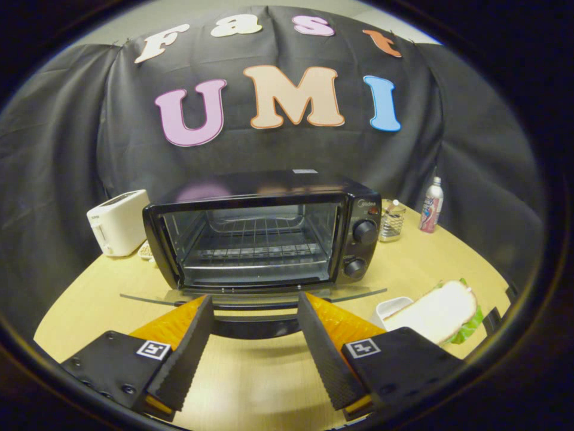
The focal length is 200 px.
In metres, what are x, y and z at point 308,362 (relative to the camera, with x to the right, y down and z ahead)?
(0.038, 0.226, 0.192)

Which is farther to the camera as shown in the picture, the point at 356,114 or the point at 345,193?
the point at 356,114

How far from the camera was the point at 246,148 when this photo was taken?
683 millimetres

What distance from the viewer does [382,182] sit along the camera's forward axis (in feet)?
2.608

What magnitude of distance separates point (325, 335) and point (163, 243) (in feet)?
0.848

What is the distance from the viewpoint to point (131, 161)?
622 mm

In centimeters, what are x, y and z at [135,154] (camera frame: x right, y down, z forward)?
(-63.4, -31.3, 61.5)

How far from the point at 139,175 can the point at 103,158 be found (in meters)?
0.247

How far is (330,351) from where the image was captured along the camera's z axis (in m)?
0.068

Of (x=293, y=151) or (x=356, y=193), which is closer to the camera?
(x=356, y=193)

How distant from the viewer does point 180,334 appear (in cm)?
7.4

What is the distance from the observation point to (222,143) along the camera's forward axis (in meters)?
0.668

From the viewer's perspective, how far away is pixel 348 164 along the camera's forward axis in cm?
74.9

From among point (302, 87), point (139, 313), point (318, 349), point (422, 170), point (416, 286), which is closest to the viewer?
point (318, 349)

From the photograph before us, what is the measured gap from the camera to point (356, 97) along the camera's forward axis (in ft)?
2.040

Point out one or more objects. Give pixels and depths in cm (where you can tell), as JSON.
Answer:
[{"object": "sandwich", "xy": [439, 314]}, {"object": "pale wooden table", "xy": [258, 383]}, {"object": "glass jar", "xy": [391, 222]}, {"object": "white toaster", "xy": [118, 222], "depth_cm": 38.6}, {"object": "white dish", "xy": [390, 309], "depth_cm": 23.9}, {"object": "bottle", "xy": [431, 207]}]

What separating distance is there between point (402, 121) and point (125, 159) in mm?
1245

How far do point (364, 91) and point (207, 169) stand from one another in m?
0.763
